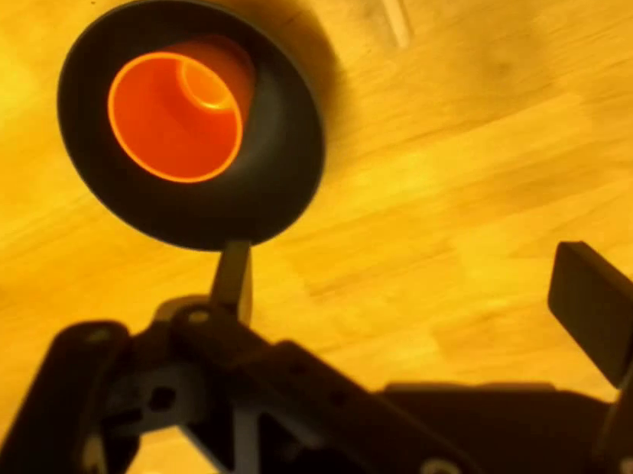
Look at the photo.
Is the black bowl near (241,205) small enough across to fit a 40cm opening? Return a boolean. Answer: True
